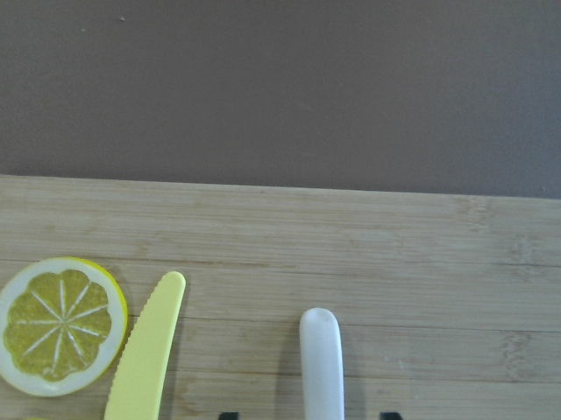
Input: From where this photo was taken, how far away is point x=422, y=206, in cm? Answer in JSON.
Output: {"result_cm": 19.6}
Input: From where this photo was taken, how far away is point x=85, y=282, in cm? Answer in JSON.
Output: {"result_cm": 17.8}
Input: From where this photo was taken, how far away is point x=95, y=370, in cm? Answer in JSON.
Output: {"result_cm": 17.1}
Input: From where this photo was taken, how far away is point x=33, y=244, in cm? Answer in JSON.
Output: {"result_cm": 18.4}
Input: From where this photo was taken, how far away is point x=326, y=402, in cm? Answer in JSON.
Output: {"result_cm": 16.7}
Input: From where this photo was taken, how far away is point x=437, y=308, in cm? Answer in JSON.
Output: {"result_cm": 18.6}
